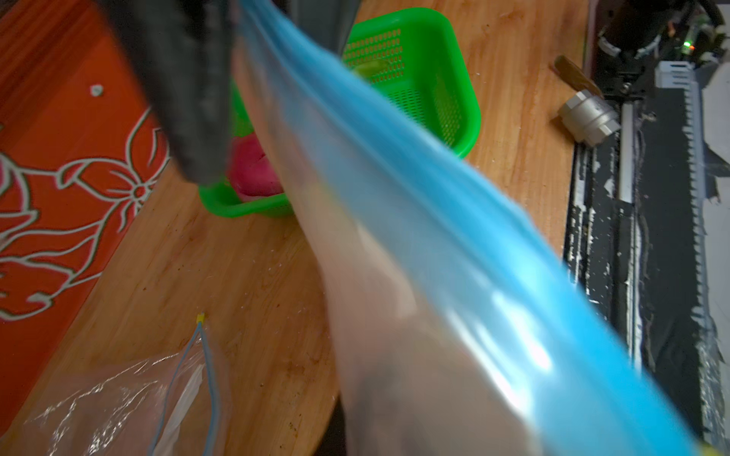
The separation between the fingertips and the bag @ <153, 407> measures 44 centimeters.
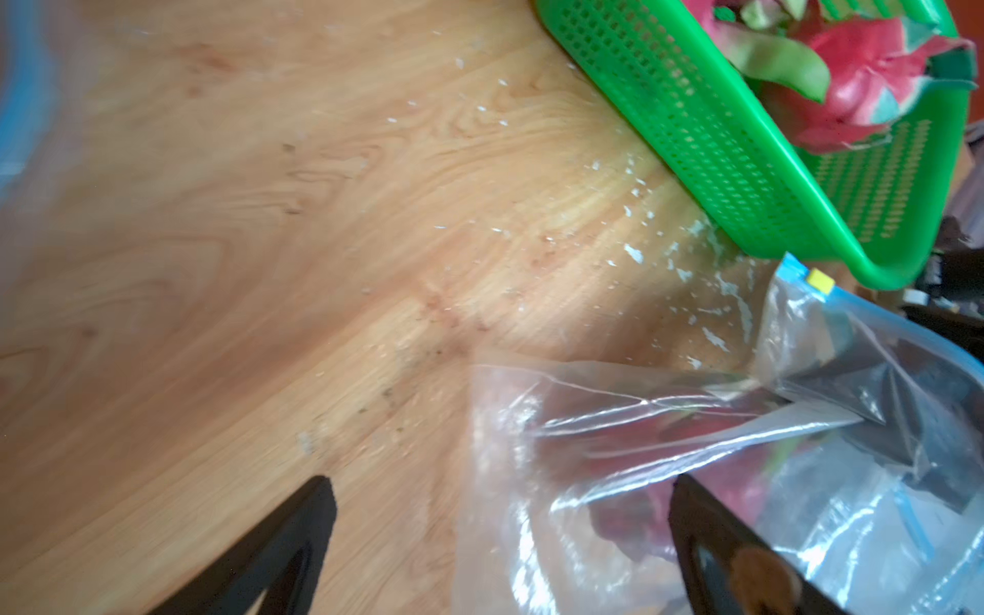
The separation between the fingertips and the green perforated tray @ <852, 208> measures 40 centimeters.
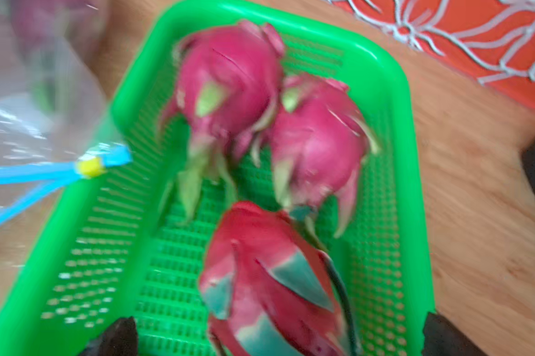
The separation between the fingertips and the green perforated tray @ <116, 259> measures 21 centimeters.
